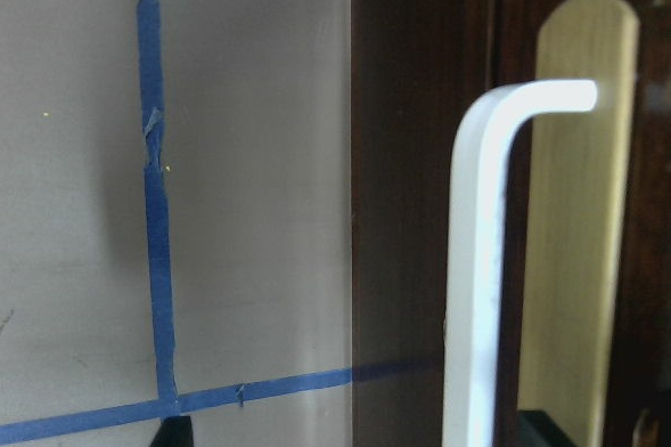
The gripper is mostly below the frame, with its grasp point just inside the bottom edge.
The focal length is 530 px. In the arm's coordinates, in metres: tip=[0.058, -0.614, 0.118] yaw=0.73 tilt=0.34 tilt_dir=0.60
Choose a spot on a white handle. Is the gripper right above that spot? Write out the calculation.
White handle: at (477, 302)
Spot straight below the gripper: (254, 310)
Error right in the image ≈ 0.021 m
Error up in the image ≈ 0.044 m
Image right, in the arm's axes = (cos(yaw), sin(yaw)) = (cos(0.73), sin(0.73)) = (0.745, 0.667)
Image up, in the arm's axes = (-sin(yaw), cos(yaw)) = (-0.667, 0.745)
Move = error right × image right + error up × image up = 0.021 × (0.745, 0.667) + 0.044 × (-0.667, 0.745) = (-0.014, 0.047) m
Target = tip + move = (0.058, -0.614) + (-0.014, 0.047) = (0.044, -0.567) m
Distance to move = √((-0.014)² + 0.047²) = 0.049 m
Lined up (within 0.02 m)? 0.049 ≥ 0.02, so no
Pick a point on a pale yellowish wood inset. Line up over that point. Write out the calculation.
Pale yellowish wood inset: at (586, 188)
Spot straight below the gripper: (254, 310)
Error right in the image ≈ 0.046 m
Error up in the image ≈ 0.073 m
Image right, in the arm's axes = (cos(yaw), sin(yaw)) = (cos(0.73), sin(0.73)) = (0.745, 0.667)
Image up, in the arm's axes = (-sin(yaw), cos(yaw)) = (-0.667, 0.745)
Move = error right × image right + error up × image up = 0.046 × (0.745, 0.667) + 0.073 × (-0.667, 0.745) = (-0.014, 0.085) m
Target = tip + move = (0.058, -0.614) + (-0.014, 0.085) = (0.044, -0.529) m
Distance to move = √((-0.014)² + 0.085²) = 0.086 m
Lined up before the move (within 0.02 m)? 0.086 ≥ 0.02, so no
